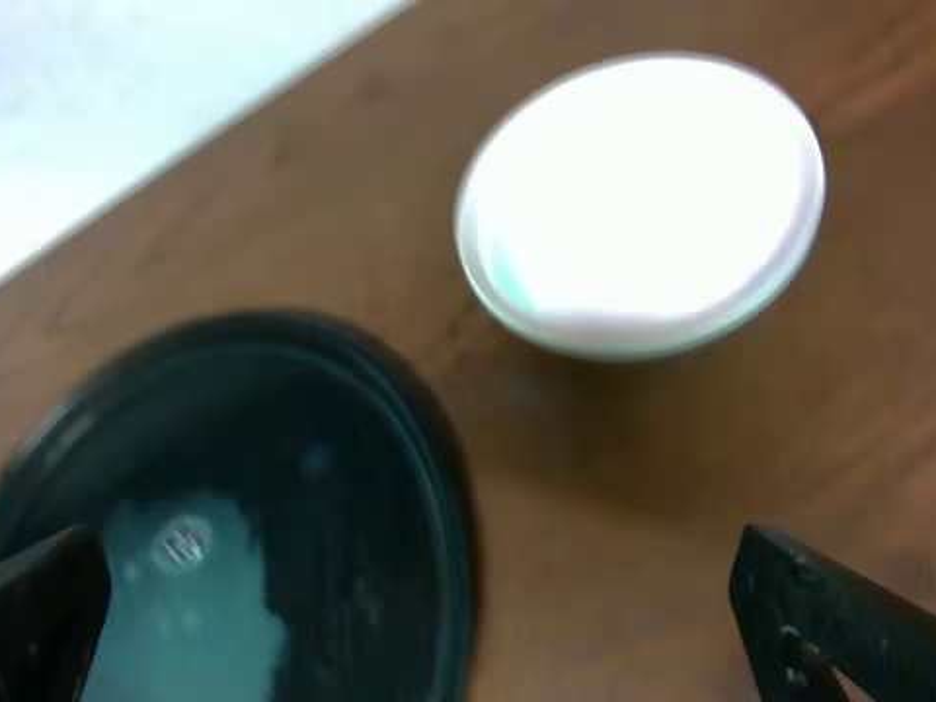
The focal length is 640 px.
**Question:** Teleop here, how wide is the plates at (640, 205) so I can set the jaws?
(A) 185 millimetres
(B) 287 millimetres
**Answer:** A

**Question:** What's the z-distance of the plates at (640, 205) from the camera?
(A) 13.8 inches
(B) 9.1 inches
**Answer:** A

